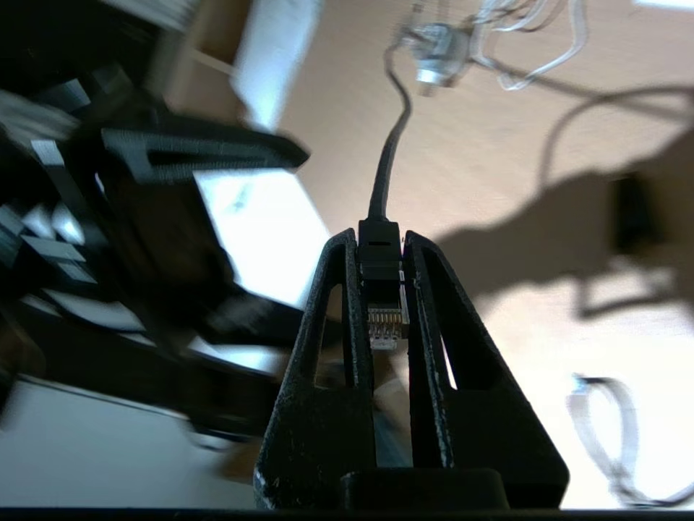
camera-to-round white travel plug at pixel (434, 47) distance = 24.6 in
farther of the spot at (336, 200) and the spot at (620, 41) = the spot at (336, 200)
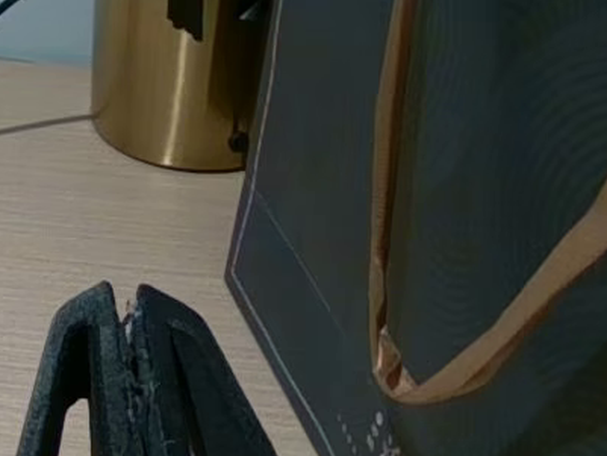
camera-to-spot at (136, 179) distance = 21.3 in
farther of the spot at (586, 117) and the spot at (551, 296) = the spot at (586, 117)
